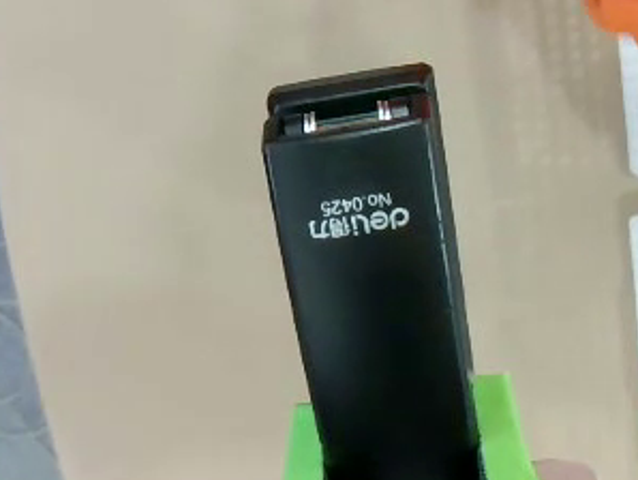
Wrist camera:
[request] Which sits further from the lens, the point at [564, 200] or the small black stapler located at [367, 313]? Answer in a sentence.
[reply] Between the small black stapler located at [367, 313] and the point at [564, 200], the greater distance from the camera belongs to the point at [564, 200].
